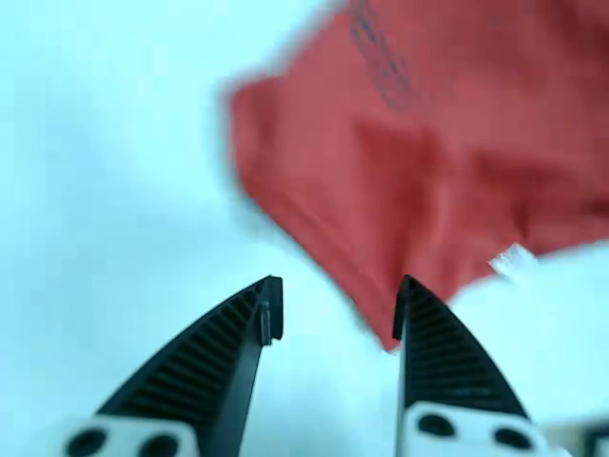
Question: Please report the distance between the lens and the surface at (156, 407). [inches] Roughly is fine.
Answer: 3 inches.

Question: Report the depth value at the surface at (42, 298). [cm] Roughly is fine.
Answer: 26 centimeters.

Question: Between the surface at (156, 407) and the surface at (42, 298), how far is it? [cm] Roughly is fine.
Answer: 22 centimeters.

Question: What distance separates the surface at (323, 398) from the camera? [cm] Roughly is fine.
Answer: 24 centimeters.

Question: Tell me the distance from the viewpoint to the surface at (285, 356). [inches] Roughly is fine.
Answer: 10 inches.

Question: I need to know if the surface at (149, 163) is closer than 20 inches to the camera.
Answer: Yes.

